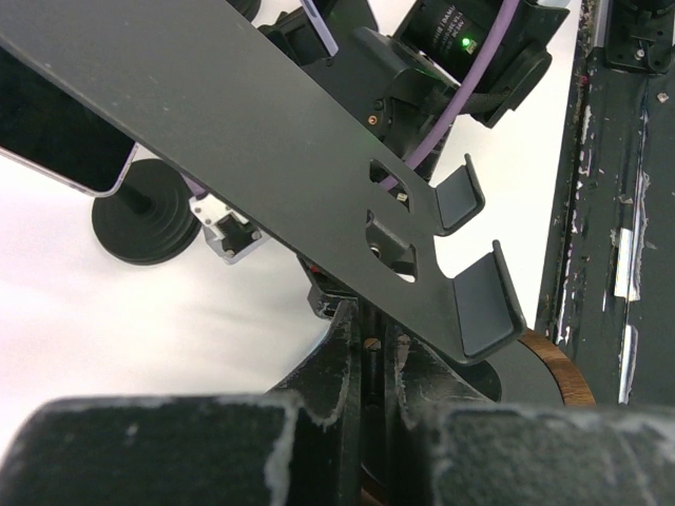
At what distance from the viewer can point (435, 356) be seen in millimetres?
95

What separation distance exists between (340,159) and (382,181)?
0.023 meters

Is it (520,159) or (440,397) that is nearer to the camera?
(440,397)

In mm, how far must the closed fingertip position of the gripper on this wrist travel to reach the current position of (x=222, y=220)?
153

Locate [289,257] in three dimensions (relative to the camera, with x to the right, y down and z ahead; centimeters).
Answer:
(-4.6, 0.5, 45.8)

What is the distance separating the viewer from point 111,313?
0.464m

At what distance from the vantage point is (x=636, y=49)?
18.38 inches

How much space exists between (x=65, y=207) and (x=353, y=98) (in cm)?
40.7

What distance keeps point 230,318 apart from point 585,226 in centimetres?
36.0

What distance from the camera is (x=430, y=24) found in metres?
0.261

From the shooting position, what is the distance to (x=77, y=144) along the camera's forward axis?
329 millimetres

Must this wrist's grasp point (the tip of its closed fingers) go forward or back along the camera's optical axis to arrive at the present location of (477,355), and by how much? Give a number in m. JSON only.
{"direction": "back", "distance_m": 0.060}

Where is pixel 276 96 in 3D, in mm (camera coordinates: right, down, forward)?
(-12, -32, 96)

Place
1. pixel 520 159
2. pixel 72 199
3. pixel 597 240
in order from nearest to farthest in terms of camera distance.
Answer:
pixel 597 240
pixel 520 159
pixel 72 199

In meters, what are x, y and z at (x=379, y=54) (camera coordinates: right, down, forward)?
(0.020, -0.092, 0.210)

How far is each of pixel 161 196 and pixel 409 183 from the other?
0.404m

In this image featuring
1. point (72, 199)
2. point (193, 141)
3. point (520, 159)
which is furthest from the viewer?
point (72, 199)

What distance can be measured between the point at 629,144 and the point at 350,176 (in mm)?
470

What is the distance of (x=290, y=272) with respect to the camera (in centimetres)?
45.4

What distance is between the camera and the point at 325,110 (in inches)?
4.33

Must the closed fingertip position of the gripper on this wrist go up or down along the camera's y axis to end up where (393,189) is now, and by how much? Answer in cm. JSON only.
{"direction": "up", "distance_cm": 3.6}

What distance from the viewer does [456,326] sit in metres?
0.094

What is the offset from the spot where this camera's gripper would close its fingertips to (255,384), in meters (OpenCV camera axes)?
(-0.087, 0.102, 0.280)

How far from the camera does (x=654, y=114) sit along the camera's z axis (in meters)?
0.450

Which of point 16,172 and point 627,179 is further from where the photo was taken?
point 16,172

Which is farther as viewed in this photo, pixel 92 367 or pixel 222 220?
pixel 92 367

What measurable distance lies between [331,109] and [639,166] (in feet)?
1.488
